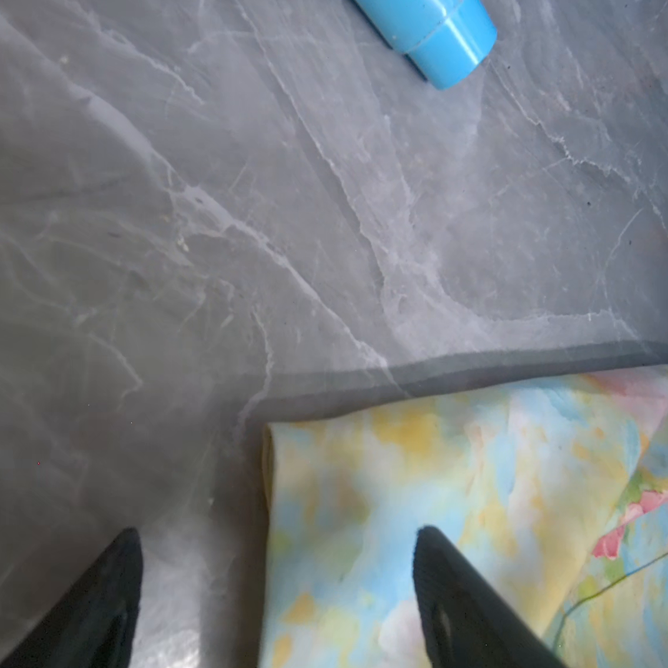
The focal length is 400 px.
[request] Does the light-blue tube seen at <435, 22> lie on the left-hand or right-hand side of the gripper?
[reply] Right
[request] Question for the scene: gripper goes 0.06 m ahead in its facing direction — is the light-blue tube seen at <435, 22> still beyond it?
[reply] Yes
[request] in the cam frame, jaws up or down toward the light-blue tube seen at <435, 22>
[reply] Up
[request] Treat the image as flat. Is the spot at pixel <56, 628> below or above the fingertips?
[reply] Below
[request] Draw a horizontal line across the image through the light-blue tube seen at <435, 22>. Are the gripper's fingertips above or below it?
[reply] Below
